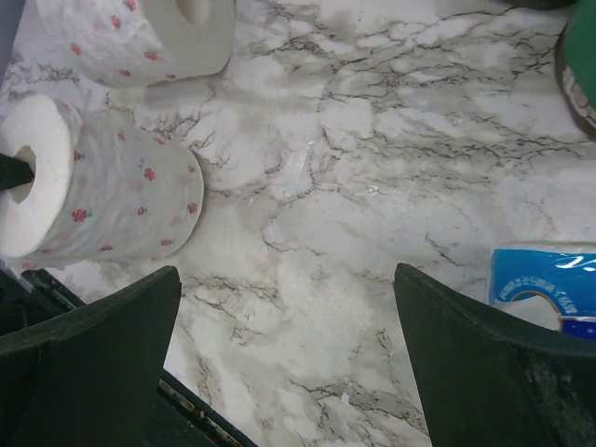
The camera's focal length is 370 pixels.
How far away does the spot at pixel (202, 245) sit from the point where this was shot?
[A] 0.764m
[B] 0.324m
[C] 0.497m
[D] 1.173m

[B] 0.324m

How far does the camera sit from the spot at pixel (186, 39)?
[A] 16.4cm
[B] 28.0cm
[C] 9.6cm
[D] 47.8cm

[B] 28.0cm

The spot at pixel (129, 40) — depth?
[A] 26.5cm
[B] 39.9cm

[A] 26.5cm

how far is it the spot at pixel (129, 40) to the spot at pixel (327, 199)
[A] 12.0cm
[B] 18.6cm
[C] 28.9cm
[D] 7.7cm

[B] 18.6cm

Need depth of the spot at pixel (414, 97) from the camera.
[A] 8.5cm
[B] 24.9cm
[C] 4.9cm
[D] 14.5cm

[B] 24.9cm

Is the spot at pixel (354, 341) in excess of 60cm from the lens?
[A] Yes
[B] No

[B] No

